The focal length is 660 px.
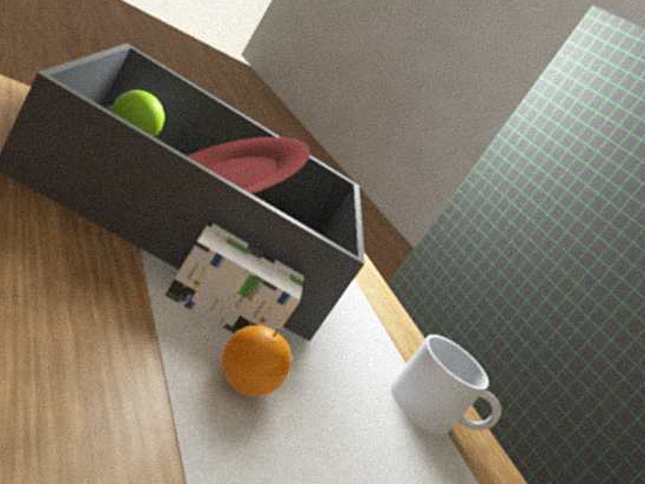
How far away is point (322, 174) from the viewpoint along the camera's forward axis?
39.75 inches

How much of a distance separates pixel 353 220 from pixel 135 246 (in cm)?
28.9

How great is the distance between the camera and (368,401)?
29.45 inches

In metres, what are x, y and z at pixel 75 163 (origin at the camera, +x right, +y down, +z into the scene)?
(-0.265, -0.084, 0.711)

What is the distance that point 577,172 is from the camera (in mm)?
1169

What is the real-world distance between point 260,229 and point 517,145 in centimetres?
74.7

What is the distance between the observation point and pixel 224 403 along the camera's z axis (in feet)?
1.982

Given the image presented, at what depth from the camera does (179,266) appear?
75.3 cm

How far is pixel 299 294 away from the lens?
2.295 feet

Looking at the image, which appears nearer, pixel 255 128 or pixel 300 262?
pixel 300 262

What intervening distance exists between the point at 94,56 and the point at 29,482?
0.553 meters

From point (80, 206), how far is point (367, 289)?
465mm

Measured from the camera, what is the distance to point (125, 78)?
963mm

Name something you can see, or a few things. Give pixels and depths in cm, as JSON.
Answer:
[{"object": "box", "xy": [235, 283], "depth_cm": 68.5}, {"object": "mug", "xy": [439, 389], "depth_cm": 74.8}]

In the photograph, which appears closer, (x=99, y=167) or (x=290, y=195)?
(x=99, y=167)

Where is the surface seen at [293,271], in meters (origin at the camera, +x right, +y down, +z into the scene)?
(-0.033, 0.034, 0.738)

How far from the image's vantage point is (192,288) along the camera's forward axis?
68.9 centimetres

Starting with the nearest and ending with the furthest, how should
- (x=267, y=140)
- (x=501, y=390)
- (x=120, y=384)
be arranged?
1. (x=120, y=384)
2. (x=267, y=140)
3. (x=501, y=390)
